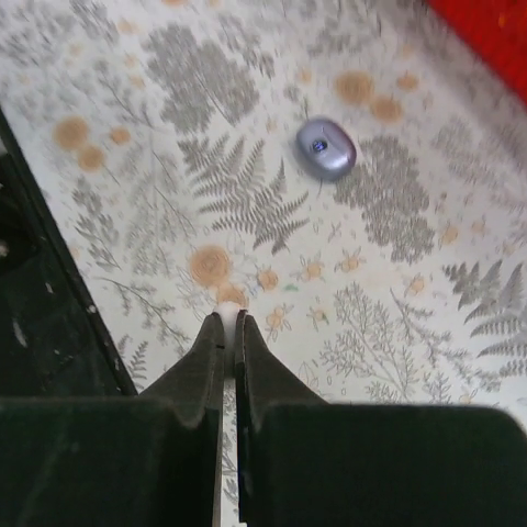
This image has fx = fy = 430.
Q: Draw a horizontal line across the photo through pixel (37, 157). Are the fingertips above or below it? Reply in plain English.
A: In the photo, the fingertips are below pixel (37, 157).
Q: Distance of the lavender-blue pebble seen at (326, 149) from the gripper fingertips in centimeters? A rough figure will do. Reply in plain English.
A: I estimate 30 cm.
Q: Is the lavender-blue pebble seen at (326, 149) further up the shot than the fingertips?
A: Yes.
